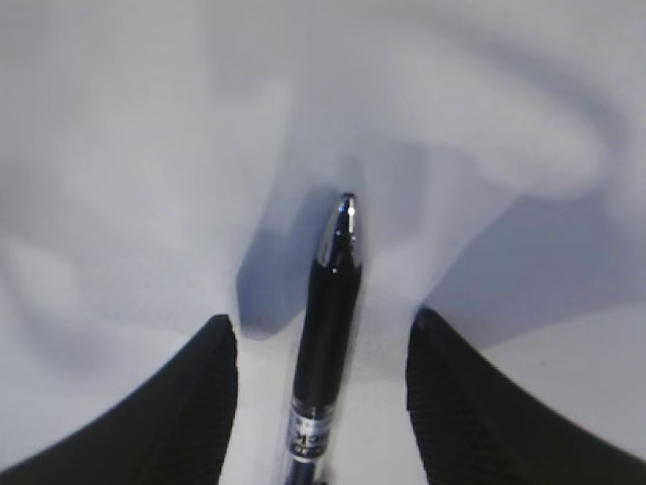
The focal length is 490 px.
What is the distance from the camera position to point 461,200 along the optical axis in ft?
0.343

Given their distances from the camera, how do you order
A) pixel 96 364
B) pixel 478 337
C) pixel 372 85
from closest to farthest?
pixel 372 85 → pixel 478 337 → pixel 96 364

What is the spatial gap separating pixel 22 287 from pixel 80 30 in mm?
73

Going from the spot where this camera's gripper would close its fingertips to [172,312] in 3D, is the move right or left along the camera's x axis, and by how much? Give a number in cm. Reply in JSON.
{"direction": "left", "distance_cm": 3.9}

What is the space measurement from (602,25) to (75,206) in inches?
4.68

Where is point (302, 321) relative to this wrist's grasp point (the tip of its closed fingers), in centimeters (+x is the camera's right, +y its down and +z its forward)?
(-0.5, -0.1, 0.3)

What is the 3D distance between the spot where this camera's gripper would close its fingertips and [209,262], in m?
0.032

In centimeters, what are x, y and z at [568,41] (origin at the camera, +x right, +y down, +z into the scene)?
(4.3, -3.2, 8.9)

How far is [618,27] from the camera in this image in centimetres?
8.7

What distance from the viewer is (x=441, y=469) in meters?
0.094

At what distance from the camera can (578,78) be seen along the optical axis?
0.091 m

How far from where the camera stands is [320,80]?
0.099 metres

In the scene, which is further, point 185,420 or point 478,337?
point 478,337

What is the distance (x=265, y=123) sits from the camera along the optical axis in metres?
0.105

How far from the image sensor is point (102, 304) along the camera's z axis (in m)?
0.134

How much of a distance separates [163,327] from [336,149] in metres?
0.070

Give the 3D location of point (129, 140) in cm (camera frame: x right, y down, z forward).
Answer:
(-4.4, -1.8, 11.2)

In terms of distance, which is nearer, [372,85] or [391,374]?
[372,85]

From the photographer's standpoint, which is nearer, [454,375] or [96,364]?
[454,375]

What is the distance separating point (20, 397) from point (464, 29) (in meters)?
0.164

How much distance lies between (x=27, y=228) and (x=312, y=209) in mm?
75

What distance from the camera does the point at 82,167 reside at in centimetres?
11.7

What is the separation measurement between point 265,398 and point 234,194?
0.061 meters

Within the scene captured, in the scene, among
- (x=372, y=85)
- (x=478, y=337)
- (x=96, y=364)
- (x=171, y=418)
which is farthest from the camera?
(x=96, y=364)

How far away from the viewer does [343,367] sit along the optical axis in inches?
5.07

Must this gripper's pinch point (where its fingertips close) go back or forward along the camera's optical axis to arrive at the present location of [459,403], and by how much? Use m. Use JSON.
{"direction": "back", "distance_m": 0.038}

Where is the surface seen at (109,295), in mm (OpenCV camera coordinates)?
(-57, 19, 132)
